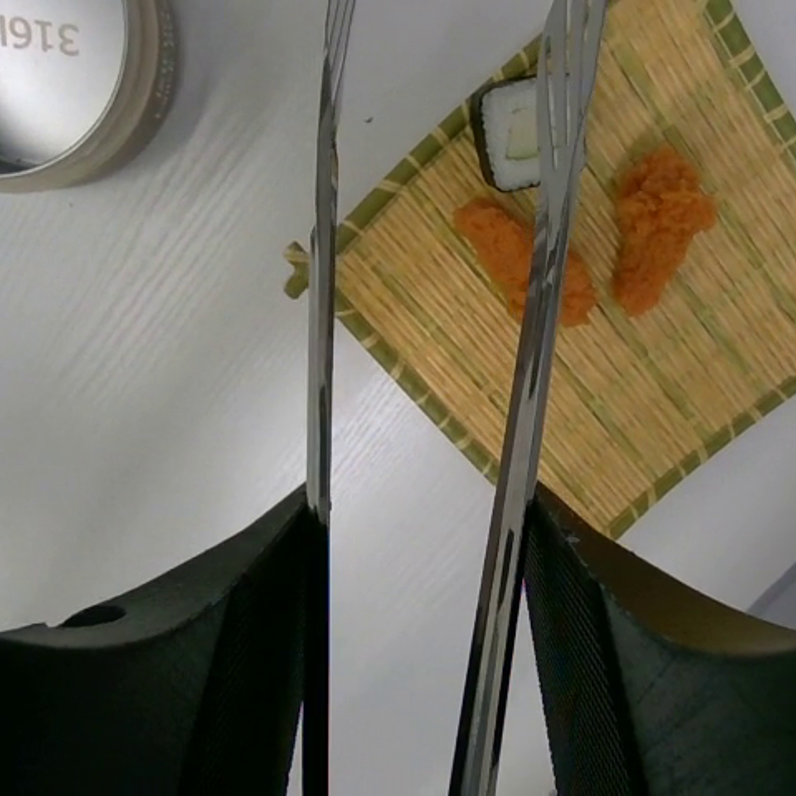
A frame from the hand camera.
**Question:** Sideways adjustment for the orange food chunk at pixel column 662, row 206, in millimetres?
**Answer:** Best guess: 96 millimetres to the right.

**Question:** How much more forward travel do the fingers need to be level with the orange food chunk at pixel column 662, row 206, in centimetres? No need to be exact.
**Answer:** 15 centimetres.

